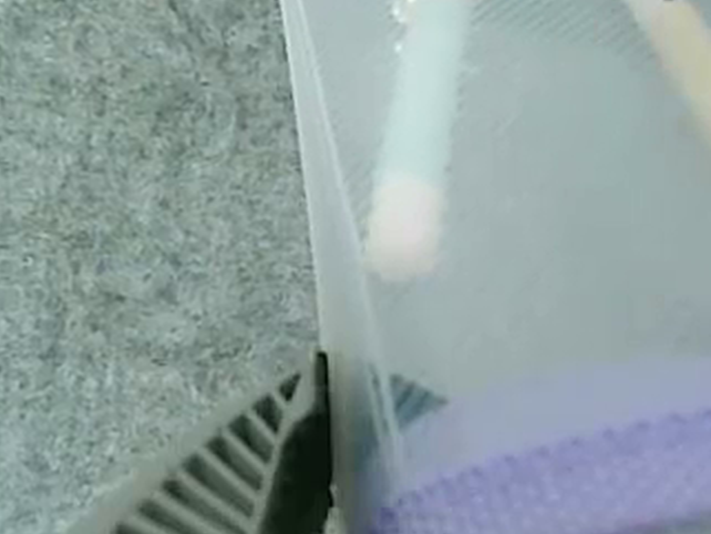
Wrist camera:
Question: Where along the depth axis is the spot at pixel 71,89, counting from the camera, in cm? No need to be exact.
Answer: Around 26 centimetres.

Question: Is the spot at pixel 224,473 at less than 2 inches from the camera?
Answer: no

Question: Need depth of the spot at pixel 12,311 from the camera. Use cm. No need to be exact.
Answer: It's about 26 centimetres away.

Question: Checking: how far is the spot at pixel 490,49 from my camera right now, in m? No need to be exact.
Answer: 0.20 metres from the camera.

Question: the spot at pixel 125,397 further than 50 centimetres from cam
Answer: no

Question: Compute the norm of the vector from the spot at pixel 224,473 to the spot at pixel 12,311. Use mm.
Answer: Estimated: 171 millimetres.

